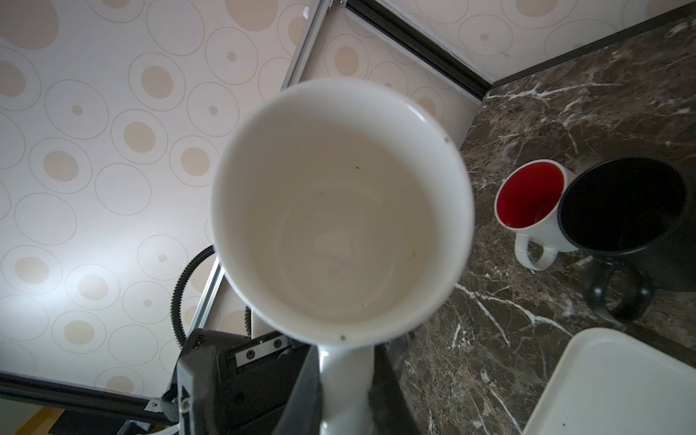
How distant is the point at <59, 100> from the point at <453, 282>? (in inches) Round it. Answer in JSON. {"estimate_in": 30}
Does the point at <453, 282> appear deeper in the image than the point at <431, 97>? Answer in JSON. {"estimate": false}
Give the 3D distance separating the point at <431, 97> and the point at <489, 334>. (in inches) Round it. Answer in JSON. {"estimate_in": 20}
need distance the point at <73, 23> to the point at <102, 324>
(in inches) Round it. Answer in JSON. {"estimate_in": 23}
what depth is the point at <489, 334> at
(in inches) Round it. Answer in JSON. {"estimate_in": 14}
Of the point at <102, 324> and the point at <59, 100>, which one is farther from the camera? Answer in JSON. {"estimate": "point at <102, 324>"}
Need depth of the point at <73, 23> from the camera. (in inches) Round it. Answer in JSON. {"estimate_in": 18}
